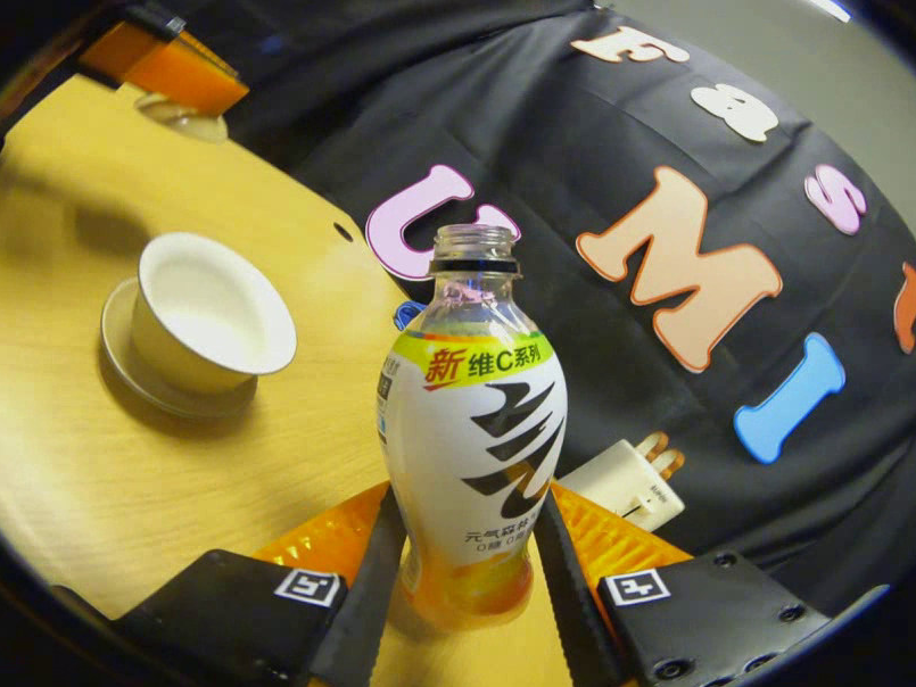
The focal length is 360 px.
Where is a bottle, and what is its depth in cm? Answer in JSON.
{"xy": [473, 388], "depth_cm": 8.4}
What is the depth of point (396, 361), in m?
0.092
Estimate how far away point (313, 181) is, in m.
0.800
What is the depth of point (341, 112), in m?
0.796
